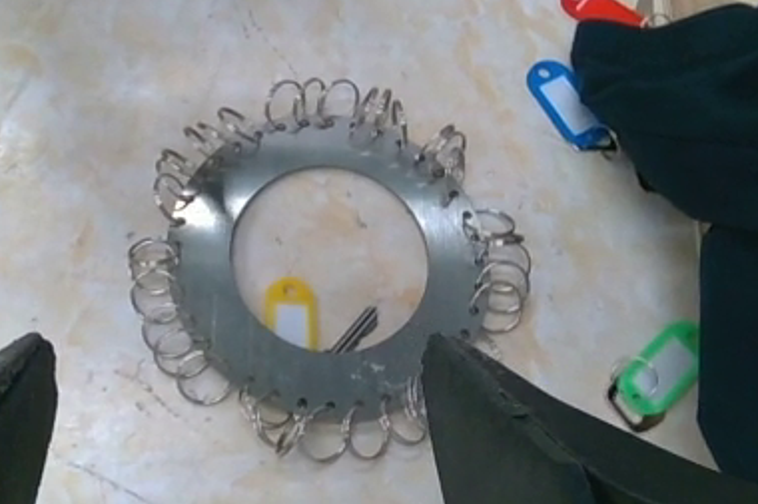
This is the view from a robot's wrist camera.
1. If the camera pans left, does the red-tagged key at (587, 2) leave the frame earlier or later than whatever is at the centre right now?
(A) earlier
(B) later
(A)
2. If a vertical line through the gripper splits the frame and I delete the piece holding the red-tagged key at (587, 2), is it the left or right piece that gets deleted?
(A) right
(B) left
(A)
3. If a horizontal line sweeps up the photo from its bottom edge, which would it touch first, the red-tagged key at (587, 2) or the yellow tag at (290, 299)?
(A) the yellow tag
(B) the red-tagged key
(A)
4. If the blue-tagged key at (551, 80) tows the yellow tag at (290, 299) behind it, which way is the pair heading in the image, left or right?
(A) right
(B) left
(A)
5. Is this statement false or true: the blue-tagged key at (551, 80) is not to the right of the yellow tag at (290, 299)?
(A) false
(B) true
(A)
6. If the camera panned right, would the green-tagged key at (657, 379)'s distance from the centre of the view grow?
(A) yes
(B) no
(B)
